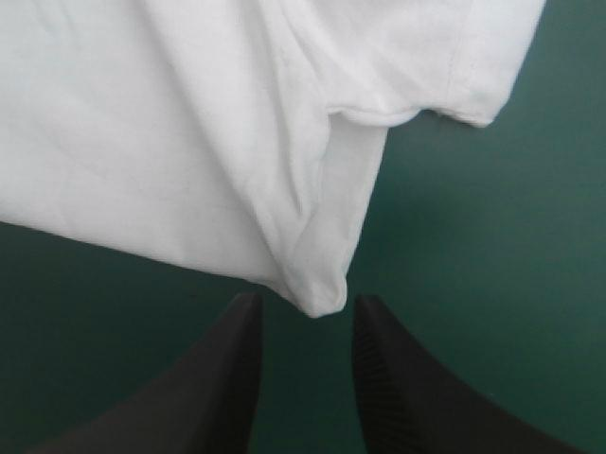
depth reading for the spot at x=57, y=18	6.3 in
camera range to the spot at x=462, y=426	2.6 in
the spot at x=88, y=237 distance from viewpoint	6.9 in
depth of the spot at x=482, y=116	6.0 in
